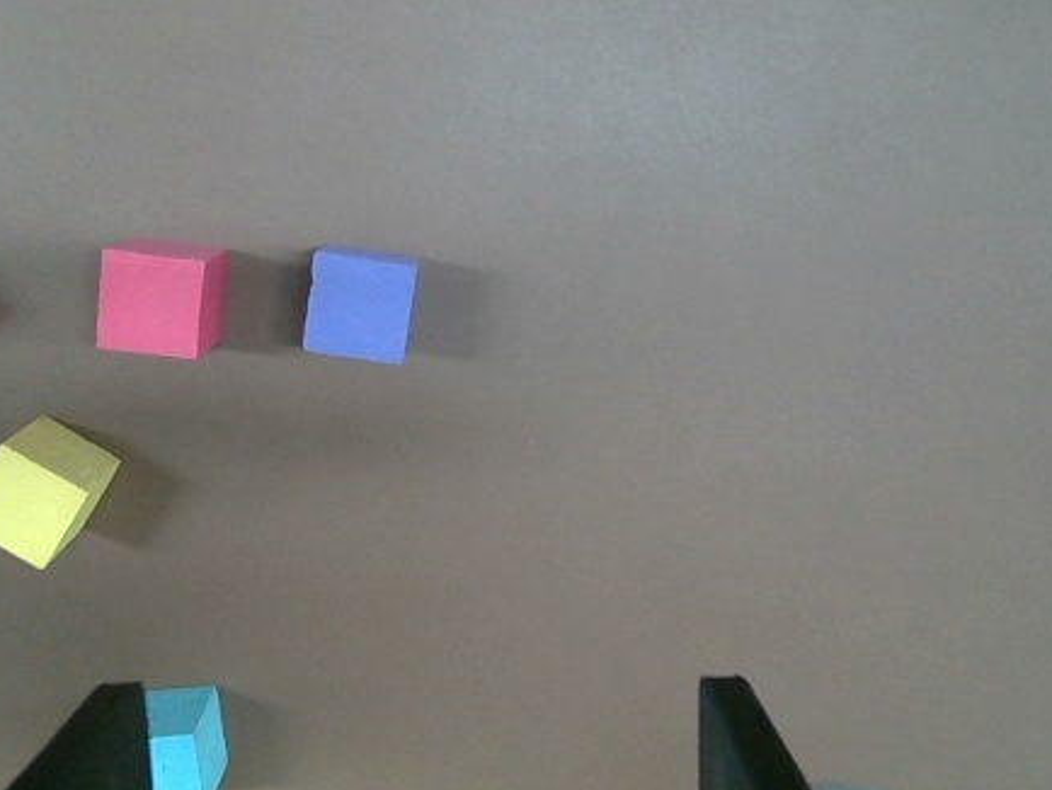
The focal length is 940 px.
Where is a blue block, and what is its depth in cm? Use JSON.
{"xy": [362, 292], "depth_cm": 54.3}
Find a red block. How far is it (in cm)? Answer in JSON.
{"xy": [161, 287], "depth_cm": 53.5}
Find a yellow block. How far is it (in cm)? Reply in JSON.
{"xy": [42, 481], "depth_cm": 55.5}
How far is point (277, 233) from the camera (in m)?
0.59
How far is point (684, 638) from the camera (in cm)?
65.3
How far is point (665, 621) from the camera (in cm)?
65.0
